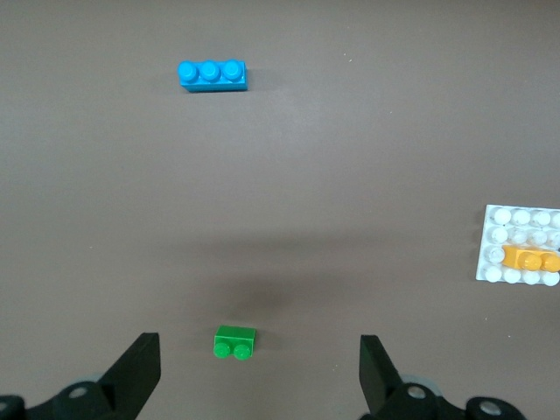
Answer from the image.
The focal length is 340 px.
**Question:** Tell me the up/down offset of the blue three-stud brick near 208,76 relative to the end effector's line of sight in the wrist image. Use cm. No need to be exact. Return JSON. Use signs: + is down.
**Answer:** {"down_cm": -23}

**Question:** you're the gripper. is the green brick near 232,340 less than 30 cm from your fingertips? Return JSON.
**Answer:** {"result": false}

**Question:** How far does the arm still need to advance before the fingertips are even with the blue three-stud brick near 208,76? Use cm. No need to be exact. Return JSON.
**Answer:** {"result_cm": 33}

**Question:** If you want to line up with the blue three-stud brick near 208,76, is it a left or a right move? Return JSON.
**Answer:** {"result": "left"}

